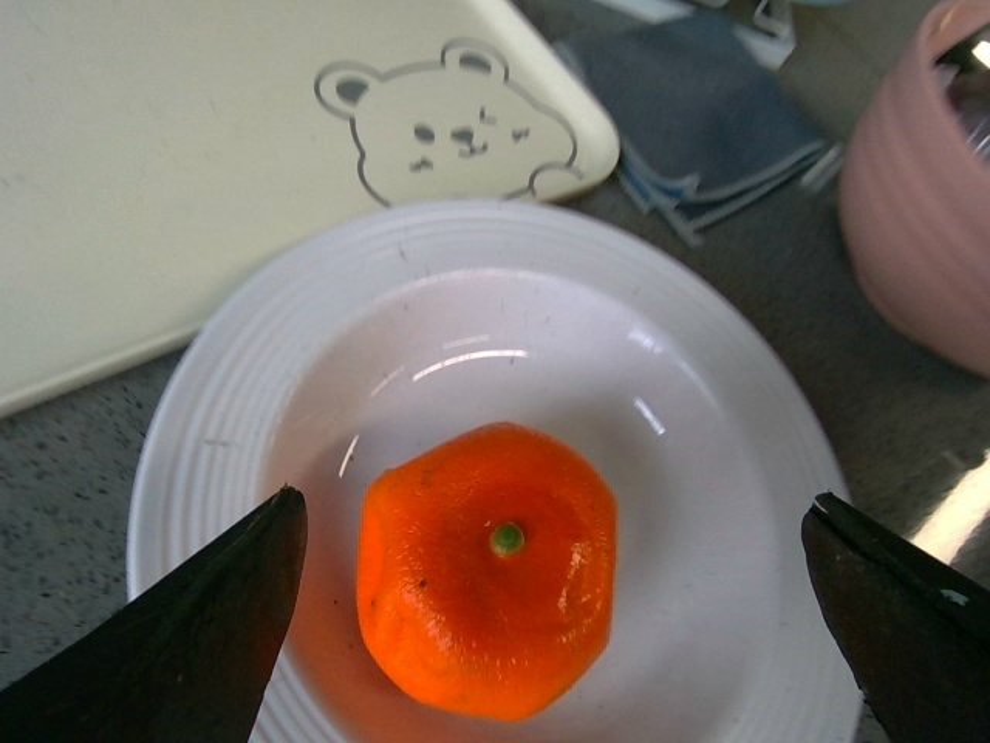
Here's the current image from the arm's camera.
- Is the large round white ridged plate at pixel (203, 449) inside 200 millimetres of the manipulator's finger tips?
- yes
- What planar nudge makes the fingers point straight at the cream rectangular bear-printed tray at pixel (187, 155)? Answer in a sentence.
- You'd go 127 millimetres left and 26 millimetres up.
- What forward advance puts the fingertips level with the cream rectangular bear-printed tray? Tell me briefly.
- Around 172 millimetres to go.
